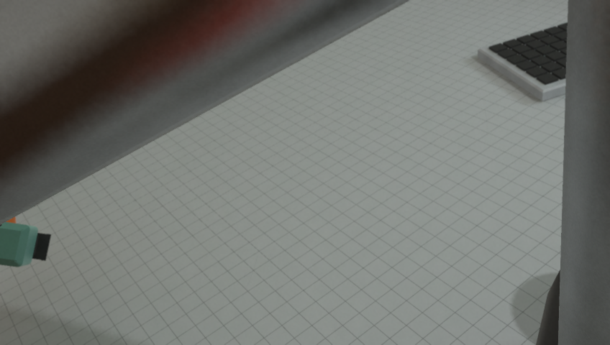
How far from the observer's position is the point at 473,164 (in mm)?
569

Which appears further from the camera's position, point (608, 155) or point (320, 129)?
point (320, 129)

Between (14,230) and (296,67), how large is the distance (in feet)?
1.637

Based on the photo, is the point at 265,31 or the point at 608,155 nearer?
the point at 265,31

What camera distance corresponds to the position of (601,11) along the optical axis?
0.452 feet

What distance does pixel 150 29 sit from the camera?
0.416 feet

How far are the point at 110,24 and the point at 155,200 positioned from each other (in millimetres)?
504

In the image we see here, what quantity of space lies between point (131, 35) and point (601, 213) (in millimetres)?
133

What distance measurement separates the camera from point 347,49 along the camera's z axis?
2.706ft

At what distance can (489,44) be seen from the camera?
764 millimetres

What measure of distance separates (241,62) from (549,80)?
1.881 feet

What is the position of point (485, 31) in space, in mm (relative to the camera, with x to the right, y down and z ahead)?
(242, -189, 797)

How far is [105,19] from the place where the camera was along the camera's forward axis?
12.6 centimetres

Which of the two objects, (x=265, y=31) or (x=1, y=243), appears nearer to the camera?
(x=265, y=31)

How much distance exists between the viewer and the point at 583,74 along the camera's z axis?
0.154m

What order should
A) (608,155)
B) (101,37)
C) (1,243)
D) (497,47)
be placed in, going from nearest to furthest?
(101,37) < (608,155) < (1,243) < (497,47)

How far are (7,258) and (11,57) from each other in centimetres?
28.0

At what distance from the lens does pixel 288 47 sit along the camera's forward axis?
0.453 ft

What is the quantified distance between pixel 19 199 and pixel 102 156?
0.033 meters

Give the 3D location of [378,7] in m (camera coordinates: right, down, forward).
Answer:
(0.017, -0.037, 0.133)

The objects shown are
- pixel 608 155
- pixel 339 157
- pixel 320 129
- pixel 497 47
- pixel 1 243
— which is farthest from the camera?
pixel 497 47

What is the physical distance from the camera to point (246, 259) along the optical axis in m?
0.516

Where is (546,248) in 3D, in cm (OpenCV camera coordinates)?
(18.9, 6.0, 46.7)
